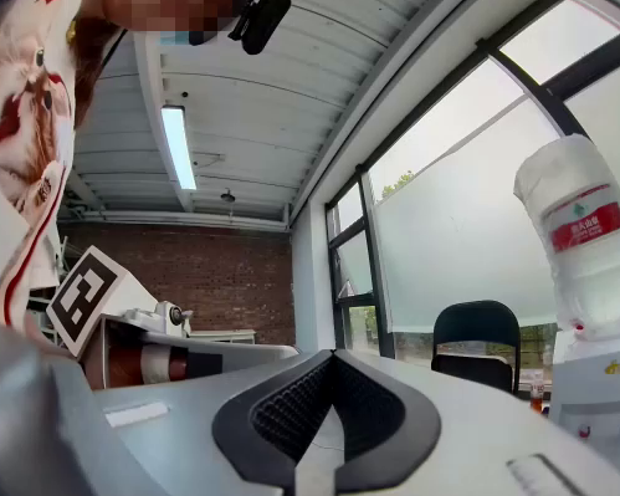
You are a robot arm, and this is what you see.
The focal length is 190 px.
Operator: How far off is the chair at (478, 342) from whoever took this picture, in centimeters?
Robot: 56.9
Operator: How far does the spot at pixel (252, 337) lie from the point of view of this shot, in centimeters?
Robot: 239.8
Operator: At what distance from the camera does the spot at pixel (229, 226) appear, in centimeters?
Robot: 309.6
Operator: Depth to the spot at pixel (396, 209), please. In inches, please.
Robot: 59.8
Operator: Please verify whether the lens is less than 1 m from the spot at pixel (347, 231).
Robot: no
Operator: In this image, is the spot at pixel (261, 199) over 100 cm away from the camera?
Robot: yes
